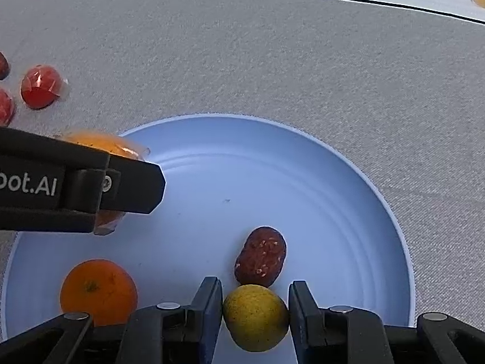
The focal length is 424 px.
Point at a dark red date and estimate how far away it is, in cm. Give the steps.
Location: (261, 256)
Opposite edges: (241, 251), (283, 265)
Span in the image = sqrt((283 - 241)^2 + (265 - 251)^2) = 44 px
Actual span: about 2.1 cm
Depth = focal length * actual span / span in the image = 424 * 2.1 / 44 = 20.2 cm
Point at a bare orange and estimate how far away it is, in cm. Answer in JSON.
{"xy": [99, 292], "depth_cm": 17.5}
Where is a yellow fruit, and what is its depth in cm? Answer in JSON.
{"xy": [255, 318], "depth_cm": 12.8}
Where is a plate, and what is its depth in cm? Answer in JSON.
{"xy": [317, 185], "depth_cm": 22.9}
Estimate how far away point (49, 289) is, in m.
0.197
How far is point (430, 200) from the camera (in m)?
0.236
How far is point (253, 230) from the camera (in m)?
0.224
